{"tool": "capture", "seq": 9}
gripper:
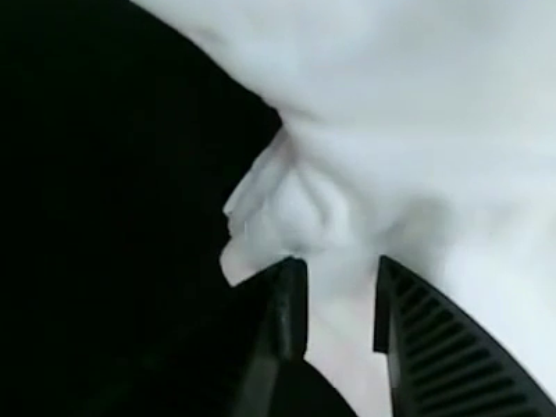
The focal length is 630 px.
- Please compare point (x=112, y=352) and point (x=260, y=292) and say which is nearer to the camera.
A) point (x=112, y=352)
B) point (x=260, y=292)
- B
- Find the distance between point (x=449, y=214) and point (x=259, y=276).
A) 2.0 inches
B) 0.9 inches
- A
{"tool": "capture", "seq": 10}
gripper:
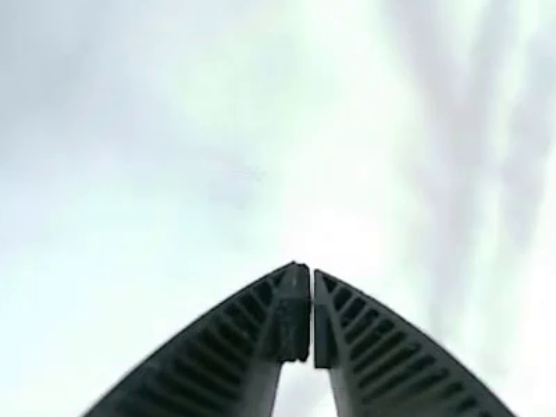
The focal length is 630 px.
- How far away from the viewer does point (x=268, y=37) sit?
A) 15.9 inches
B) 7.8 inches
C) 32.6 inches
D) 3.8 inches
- B
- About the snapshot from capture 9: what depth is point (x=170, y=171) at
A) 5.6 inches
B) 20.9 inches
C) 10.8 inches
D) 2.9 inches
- A
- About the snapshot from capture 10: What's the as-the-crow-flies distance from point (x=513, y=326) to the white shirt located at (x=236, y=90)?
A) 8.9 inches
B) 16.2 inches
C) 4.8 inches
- C
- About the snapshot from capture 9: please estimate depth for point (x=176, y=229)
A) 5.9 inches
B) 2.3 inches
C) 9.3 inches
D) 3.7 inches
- A
